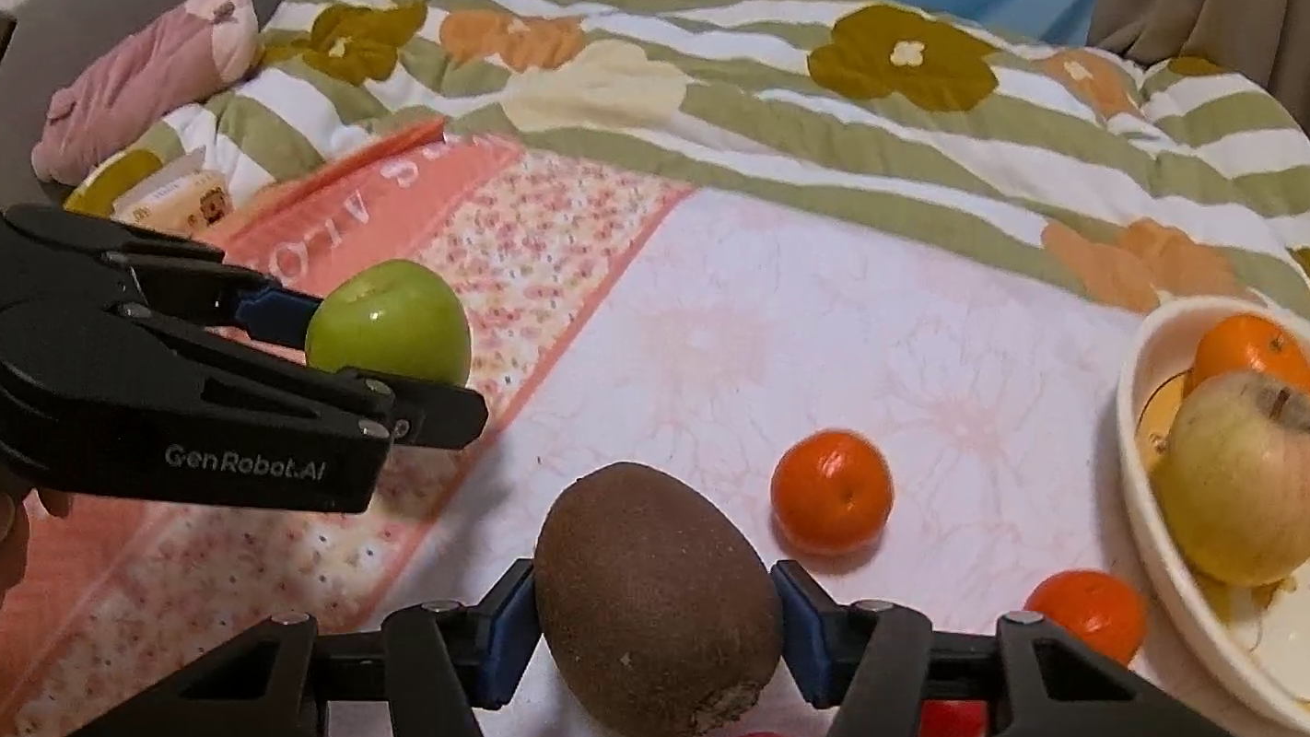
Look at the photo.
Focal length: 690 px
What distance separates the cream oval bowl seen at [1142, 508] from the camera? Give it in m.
The cream oval bowl seen at [1142, 508] sits about 0.17 m away.
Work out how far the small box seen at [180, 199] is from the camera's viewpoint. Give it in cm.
Somewhere near 64 cm.
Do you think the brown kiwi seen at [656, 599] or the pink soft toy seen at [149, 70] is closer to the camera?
I'd say the brown kiwi.
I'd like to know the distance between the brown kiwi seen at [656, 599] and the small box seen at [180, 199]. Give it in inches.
Approximately 32 in.
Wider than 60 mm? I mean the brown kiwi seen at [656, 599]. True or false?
false
